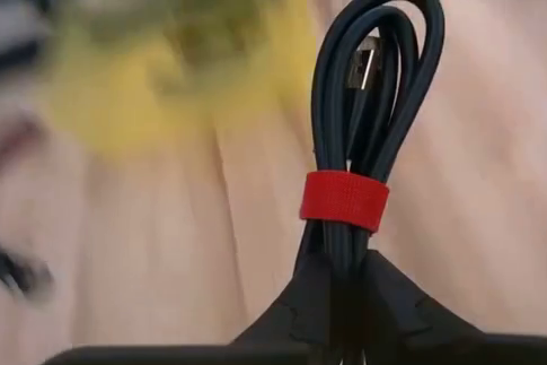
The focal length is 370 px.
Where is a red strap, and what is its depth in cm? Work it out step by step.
Pixel: (343, 200)
Endpoints: (303, 190), (385, 207)
Size in the image = √((385 - 303)² + (207 - 190)²) = 84 px
Actual size ≈ 2.3 cm
Depth = focal length × actual size / size in the image = 370 × 2.3 / 84 = 10.1 cm
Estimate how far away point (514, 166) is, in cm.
28.2
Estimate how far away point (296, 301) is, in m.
0.073
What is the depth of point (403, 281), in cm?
8.3
